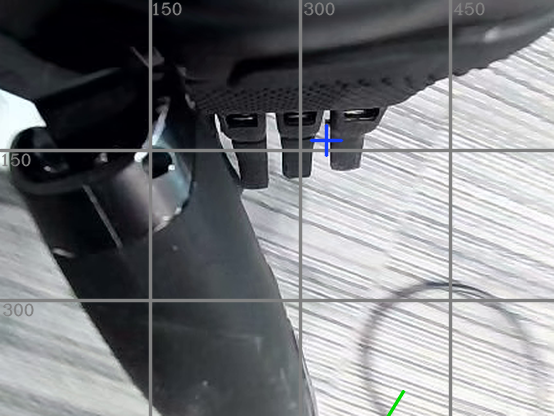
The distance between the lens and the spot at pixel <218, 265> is 7.2 cm.
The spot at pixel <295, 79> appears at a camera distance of 6.6 cm.
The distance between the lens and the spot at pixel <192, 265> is 6.8 cm.
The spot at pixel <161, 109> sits 6.1 cm from the camera.
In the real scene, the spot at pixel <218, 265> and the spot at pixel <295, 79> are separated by 3.5 cm, point to point.
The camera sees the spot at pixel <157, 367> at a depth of 7.2 cm.
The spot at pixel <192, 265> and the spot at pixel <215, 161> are 2.0 cm apart.
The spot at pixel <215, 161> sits 7.2 cm from the camera.
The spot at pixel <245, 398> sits 8.3 cm from the camera.
